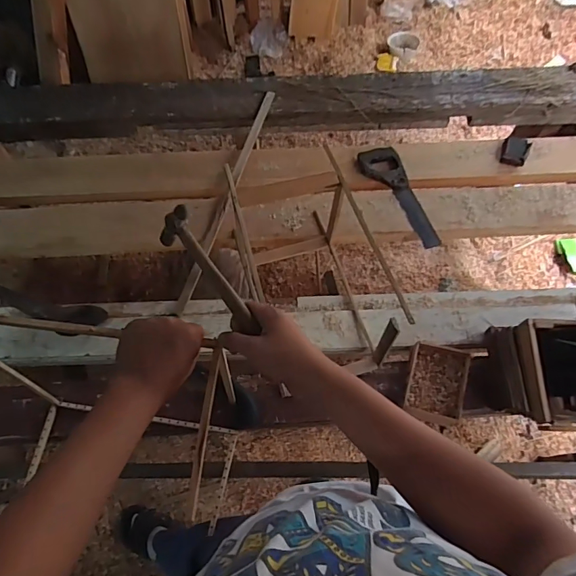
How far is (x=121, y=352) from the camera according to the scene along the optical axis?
49.3 cm

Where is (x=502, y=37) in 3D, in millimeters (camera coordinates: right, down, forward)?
(997, -1144, 2288)

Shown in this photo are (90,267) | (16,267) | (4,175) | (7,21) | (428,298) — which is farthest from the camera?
(7,21)

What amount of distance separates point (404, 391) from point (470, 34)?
2.014 m

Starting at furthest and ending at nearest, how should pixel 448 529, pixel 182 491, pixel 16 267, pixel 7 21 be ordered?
1. pixel 7 21
2. pixel 16 267
3. pixel 182 491
4. pixel 448 529

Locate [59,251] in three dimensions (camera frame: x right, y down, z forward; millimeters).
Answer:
(-595, -86, 1111)

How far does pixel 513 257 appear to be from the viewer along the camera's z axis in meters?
1.729

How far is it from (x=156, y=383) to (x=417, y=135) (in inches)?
74.66

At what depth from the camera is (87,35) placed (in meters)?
1.843

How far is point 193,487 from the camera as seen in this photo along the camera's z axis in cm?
134.3

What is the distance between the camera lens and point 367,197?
1.141m

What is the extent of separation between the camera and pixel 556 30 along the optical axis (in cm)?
236.0

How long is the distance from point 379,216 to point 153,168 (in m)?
0.612

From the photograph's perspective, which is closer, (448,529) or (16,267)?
(448,529)

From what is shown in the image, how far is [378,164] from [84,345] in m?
0.874

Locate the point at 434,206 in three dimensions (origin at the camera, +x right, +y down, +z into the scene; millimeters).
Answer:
(364, -191, 1154)

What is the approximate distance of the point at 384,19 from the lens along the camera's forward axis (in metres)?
2.258

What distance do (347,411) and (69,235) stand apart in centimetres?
94.1

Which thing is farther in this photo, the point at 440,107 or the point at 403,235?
the point at 440,107

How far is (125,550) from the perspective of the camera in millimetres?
1303

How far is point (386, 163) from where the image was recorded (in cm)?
120.6

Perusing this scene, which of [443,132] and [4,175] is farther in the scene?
[443,132]

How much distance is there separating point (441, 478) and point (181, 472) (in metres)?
1.204
